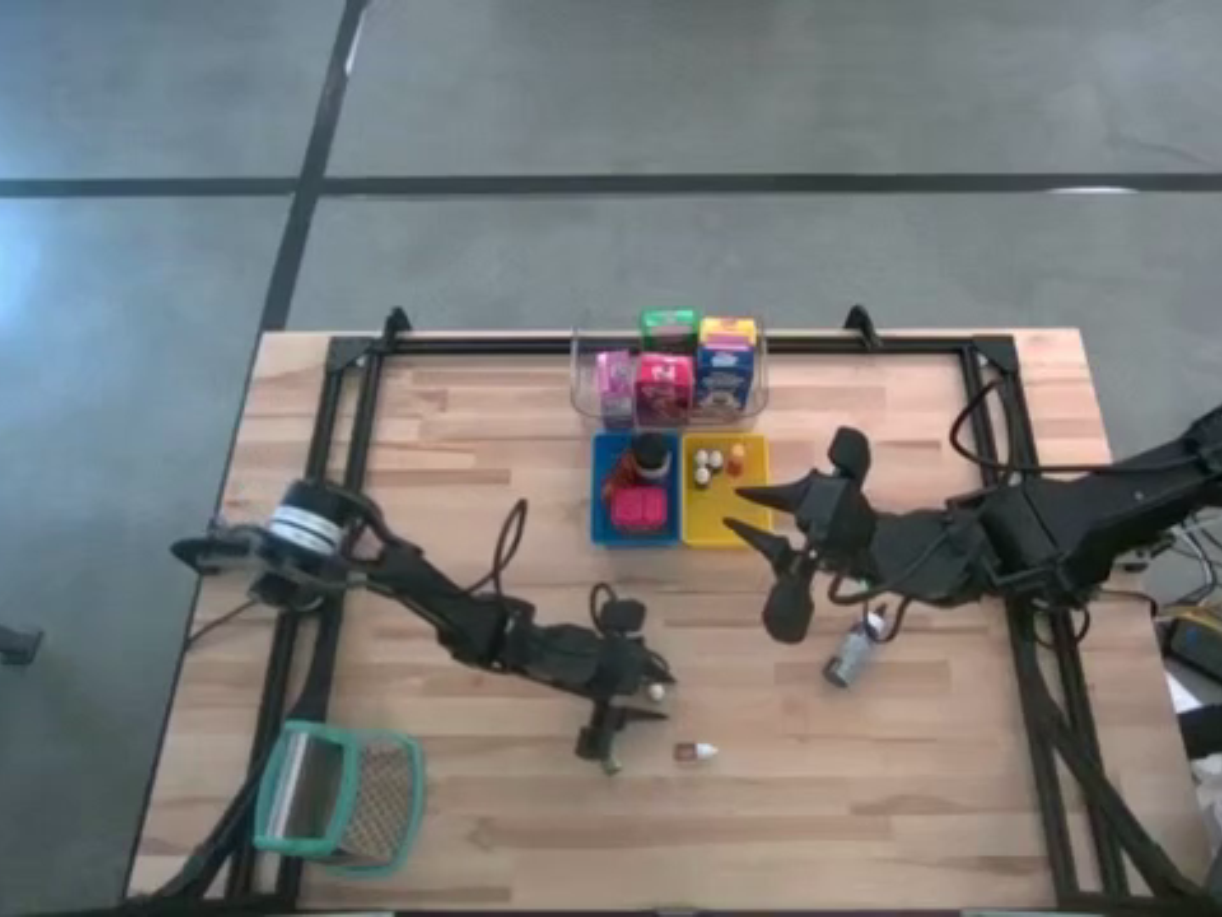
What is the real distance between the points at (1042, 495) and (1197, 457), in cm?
12.8
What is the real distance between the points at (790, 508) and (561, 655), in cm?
28.5
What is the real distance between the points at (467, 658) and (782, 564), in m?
0.377
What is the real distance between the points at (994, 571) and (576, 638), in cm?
42.2
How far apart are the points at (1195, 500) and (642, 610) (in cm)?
57.6
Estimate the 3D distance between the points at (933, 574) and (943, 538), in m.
0.026
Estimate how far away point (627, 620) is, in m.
0.958
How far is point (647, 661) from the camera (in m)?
0.973
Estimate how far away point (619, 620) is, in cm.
96.1
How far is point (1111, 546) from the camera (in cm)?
83.7
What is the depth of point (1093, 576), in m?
0.876
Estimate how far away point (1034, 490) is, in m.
0.630
